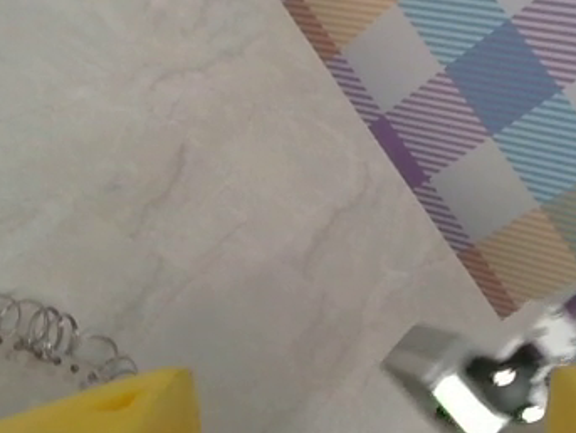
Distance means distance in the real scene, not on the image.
how far between pixel 237,422 and pixel 538,98
Answer: 43.5 cm
How far away does pixel 397,67 sit from the point where this was shot?
Answer: 70.4 cm
Is it more than 49 cm from the camera to pixel 538,98?
Answer: yes
Camera-to-pixel 158,234 range?
Answer: 42.6 cm
What depth does the camera see pixel 111,44 at?
Answer: 47.9 cm
Between pixel 237,422 and pixel 566,41, how much farther out is the latter?
Answer: 20.2 cm
Depth reading at pixel 170,412?
Answer: 8.8 cm
